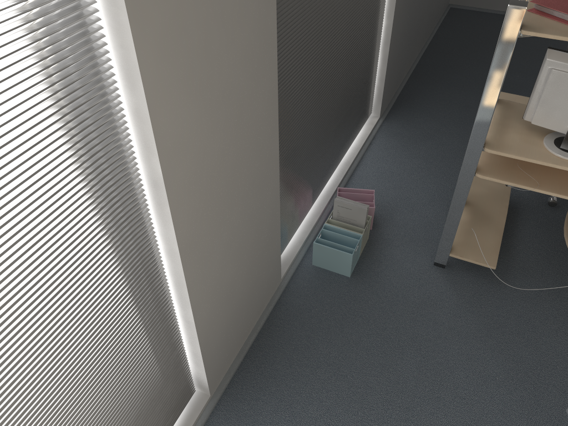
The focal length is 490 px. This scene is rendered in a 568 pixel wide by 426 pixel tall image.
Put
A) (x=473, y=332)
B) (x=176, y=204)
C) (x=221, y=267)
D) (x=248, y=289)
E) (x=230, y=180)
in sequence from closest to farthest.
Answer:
(x=176, y=204), (x=230, y=180), (x=221, y=267), (x=248, y=289), (x=473, y=332)

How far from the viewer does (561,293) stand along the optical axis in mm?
2861

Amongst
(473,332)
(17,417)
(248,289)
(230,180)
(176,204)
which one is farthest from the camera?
(473,332)

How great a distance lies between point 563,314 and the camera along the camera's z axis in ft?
9.03

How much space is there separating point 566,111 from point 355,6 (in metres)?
1.35

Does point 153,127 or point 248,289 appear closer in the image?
point 153,127

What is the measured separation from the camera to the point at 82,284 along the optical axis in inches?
54.3

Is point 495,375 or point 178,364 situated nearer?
point 178,364

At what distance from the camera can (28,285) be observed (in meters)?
1.20

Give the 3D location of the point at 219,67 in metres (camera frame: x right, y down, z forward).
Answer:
(-0.21, -0.47, 1.59)

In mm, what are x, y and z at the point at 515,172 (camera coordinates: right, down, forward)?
(1187, -209, 2526)

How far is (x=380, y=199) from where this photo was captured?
350cm

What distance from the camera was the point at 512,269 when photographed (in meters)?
3.00

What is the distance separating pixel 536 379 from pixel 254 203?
1.67 meters

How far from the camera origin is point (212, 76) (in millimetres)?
1569

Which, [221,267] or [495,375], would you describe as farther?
[495,375]

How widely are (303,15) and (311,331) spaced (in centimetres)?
161

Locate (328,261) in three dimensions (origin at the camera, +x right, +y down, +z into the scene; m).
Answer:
(0.27, 0.29, 2.96)

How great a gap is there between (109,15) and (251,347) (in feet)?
6.15

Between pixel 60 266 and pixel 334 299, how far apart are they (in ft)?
6.01

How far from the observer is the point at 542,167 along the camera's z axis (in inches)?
101

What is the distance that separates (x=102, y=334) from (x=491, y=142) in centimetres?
199

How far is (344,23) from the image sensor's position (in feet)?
9.40
